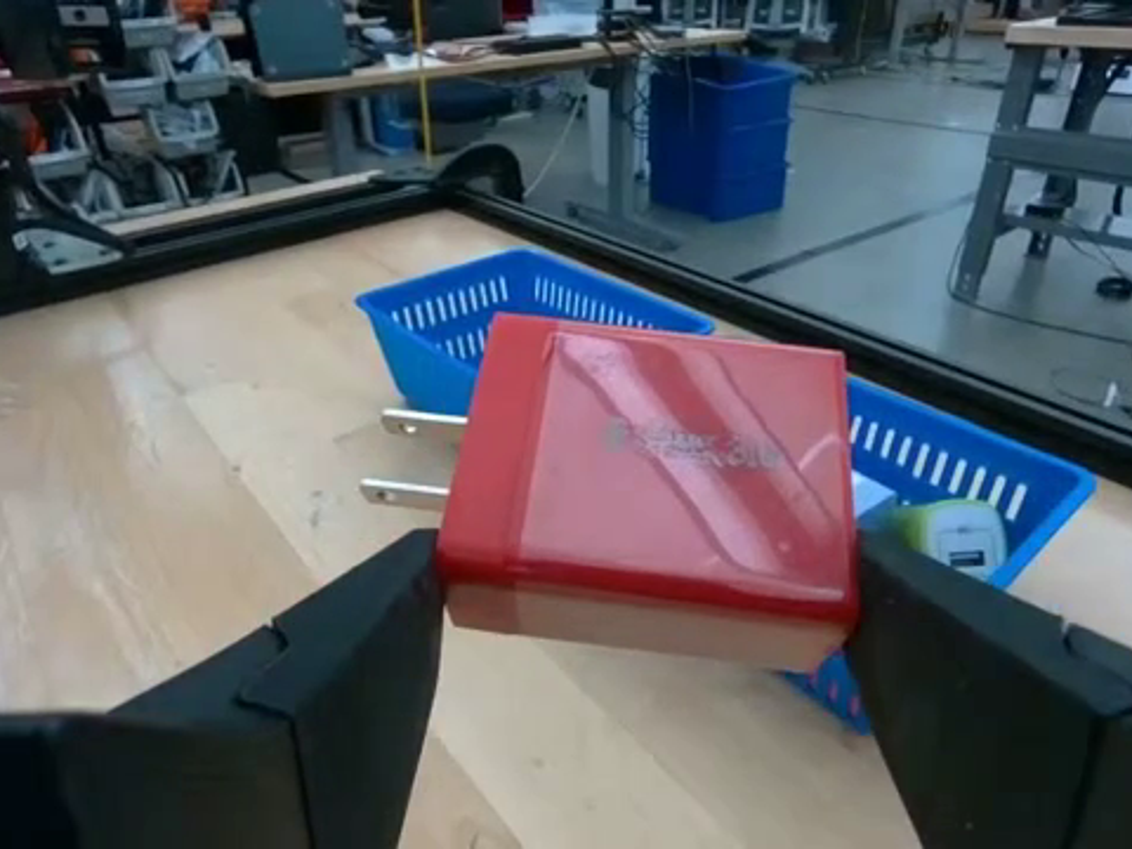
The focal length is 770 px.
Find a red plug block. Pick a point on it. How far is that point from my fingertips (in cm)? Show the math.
Where the fingertips would meet: at (636, 559), depth: about 10.9 cm
Red plug block: at (649, 531), depth: about 9.6 cm
Ahead = object depth - fingertip depth = 9.6 - 10.9 = -1.3 cm
Right of the fingertips: about 0.0 cm
Down from the fingertips: about -0.6 cm
Total distance = sqrt(ahead^2 + right^2 + down^2) = sqrt((-1.3)^2 + 0.0^2 + (-0.6)^2) = 1.4 cm
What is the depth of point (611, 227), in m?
3.268
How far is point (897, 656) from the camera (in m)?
0.087
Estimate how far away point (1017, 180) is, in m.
2.904
